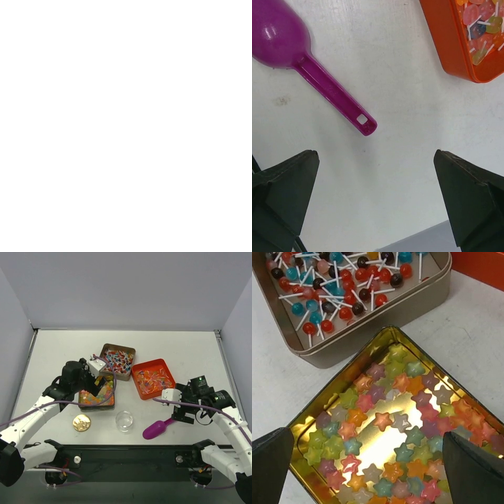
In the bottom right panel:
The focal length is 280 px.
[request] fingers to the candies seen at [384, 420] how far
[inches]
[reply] 6.0
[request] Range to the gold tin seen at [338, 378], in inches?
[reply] 10.9
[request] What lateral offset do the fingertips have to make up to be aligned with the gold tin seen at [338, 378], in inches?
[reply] left 1.3
